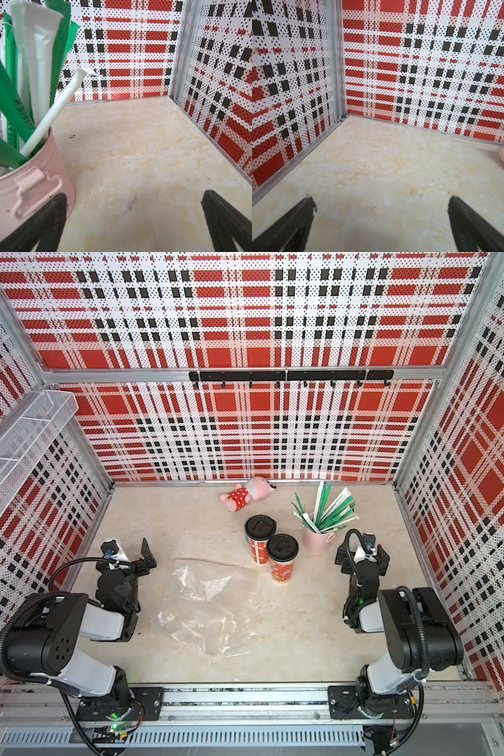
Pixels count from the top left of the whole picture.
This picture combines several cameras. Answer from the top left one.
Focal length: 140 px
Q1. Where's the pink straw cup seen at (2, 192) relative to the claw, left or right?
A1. left

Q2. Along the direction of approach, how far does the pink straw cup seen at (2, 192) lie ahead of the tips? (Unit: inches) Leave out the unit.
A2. 0.5

